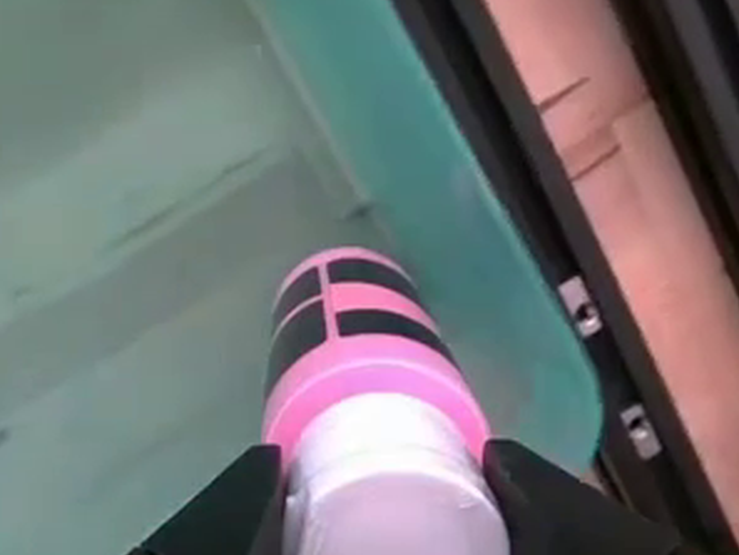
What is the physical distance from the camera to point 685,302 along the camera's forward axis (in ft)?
0.715

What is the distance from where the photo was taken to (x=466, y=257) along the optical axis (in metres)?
0.190

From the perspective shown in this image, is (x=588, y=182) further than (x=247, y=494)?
Yes

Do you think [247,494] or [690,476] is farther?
[690,476]

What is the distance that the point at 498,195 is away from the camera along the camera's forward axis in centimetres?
18.9

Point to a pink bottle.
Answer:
[364, 374]

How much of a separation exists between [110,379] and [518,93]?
0.373 feet

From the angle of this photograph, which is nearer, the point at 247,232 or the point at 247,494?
the point at 247,494

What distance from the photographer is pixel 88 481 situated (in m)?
0.188

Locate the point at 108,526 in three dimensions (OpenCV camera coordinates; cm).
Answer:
(-6.4, 6.1, 19.0)

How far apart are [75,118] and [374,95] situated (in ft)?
0.220

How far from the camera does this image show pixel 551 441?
20.2cm

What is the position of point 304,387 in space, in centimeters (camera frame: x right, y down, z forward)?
(-0.9, 1.5, 10.6)

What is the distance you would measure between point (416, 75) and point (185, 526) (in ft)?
0.426

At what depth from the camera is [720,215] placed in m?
0.212

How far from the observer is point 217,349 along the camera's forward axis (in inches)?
7.51

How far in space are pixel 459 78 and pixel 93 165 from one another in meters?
0.084

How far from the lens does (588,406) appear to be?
0.197 metres
